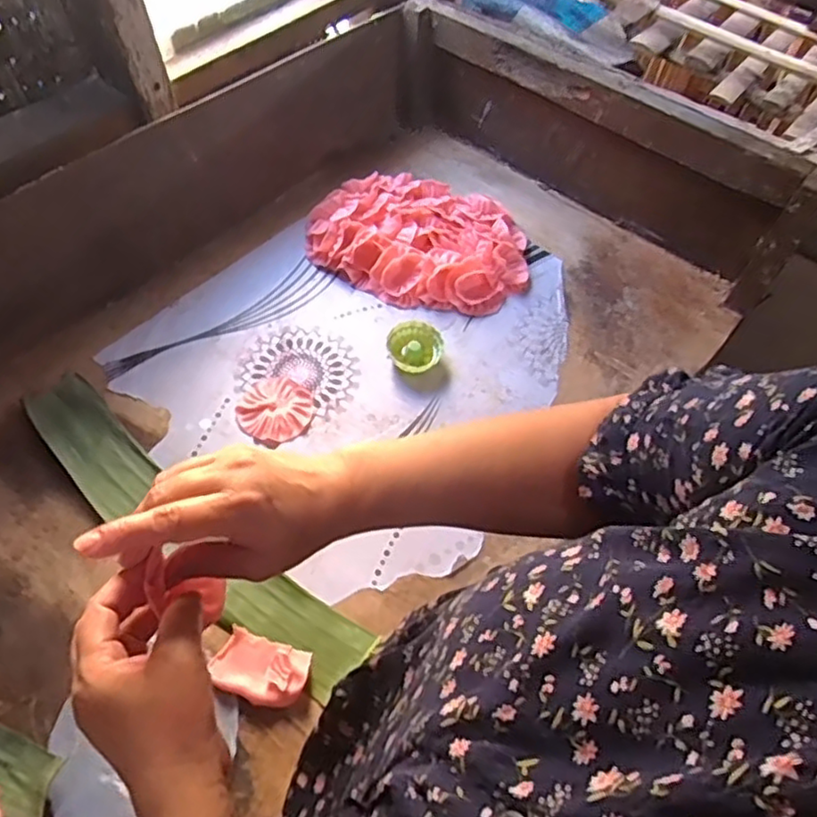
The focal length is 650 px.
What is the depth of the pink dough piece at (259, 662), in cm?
52.7
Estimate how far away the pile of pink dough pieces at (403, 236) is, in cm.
81.8
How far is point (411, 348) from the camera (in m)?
0.710
